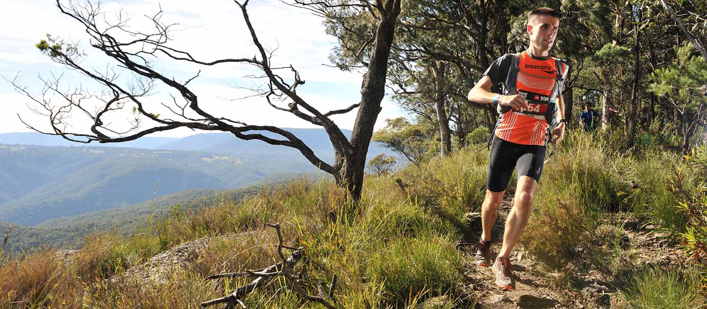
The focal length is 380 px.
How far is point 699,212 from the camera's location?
2574 millimetres

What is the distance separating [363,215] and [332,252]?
2.86 ft

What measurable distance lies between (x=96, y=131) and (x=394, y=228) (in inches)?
153

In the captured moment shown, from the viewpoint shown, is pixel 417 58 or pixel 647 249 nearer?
pixel 647 249

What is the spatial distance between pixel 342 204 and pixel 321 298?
192 centimetres

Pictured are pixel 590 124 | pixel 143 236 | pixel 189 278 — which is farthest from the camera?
pixel 590 124

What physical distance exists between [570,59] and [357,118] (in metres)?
6.66

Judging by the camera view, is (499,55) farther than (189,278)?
Yes

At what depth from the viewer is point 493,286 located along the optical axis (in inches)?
109

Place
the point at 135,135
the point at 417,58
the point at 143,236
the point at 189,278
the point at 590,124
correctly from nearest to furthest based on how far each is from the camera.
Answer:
1. the point at 189,278
2. the point at 135,135
3. the point at 143,236
4. the point at 590,124
5. the point at 417,58

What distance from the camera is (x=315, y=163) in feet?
15.8

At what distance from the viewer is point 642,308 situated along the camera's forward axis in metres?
2.14

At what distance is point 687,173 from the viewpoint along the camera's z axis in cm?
340

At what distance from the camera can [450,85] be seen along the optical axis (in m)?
12.7

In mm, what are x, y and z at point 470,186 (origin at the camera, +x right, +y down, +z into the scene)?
(1362, 367, 4402)

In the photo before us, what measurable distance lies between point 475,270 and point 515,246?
711 millimetres

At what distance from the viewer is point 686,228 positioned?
2.84 metres

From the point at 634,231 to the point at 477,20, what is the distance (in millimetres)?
9383

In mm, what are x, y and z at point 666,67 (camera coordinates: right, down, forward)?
(10184, -2839, 12336)

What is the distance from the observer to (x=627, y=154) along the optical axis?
521 cm

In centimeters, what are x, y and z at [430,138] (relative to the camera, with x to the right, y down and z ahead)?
(571, -120, 2825)

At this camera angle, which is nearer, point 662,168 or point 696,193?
point 696,193

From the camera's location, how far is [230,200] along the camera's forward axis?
566 cm
